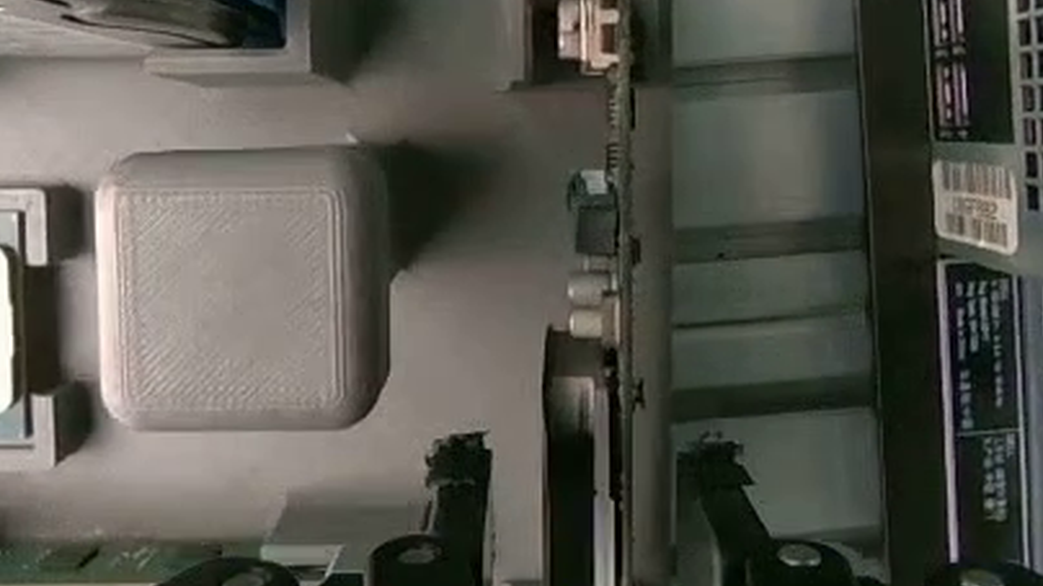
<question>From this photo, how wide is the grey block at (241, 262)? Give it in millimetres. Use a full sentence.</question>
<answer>The grey block at (241, 262) is approximately 29mm in width.</answer>
